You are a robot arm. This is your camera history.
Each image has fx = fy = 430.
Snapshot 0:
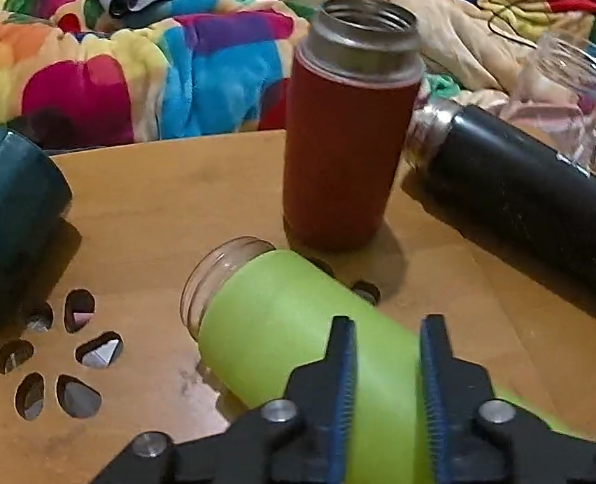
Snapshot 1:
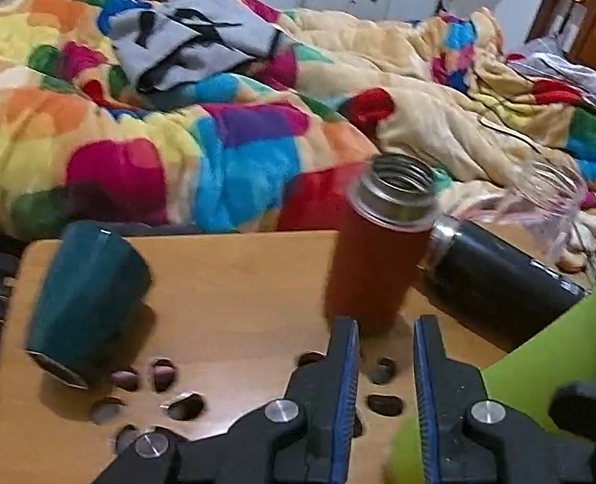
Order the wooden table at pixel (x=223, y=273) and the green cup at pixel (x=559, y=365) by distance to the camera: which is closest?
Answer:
green cup
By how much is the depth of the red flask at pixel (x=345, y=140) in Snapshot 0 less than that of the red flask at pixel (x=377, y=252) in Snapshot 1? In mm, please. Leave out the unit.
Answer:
74
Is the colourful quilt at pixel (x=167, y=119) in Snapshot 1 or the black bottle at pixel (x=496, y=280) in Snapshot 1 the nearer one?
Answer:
black bottle
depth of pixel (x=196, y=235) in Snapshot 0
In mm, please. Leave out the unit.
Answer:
248
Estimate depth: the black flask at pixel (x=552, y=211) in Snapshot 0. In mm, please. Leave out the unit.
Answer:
216
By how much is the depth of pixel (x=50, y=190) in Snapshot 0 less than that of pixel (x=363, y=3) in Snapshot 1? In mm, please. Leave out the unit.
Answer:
1410
